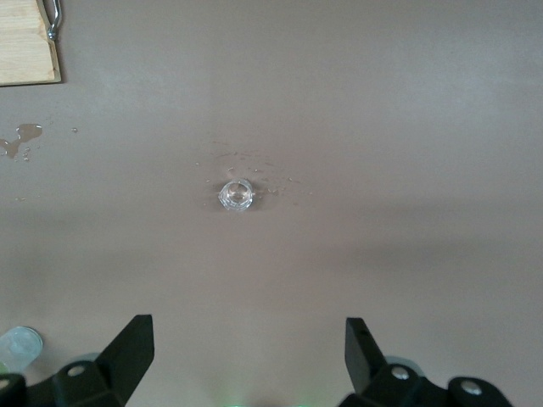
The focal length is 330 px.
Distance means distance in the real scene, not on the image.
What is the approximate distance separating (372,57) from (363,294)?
419 mm

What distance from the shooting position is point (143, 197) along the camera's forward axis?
57.2cm

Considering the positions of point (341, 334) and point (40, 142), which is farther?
point (341, 334)

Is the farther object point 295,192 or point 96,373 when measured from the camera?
point 295,192

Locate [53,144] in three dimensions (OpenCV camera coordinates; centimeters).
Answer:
(-37.2, -10.2, 55.0)

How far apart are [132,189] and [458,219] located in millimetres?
581

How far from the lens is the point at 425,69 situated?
531mm

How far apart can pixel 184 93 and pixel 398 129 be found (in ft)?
1.182

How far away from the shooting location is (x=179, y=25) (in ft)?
1.678

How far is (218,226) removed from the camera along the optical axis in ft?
1.922

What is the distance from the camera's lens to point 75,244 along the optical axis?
1.933 feet

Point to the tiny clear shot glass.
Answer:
(237,195)

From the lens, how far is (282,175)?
22.30 inches

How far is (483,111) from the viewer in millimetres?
547

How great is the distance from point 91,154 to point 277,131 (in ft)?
1.048

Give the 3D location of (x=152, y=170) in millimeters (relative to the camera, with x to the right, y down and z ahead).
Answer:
(-208, -59, 562)

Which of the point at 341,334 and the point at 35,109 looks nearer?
the point at 35,109

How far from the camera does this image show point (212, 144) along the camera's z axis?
553 mm
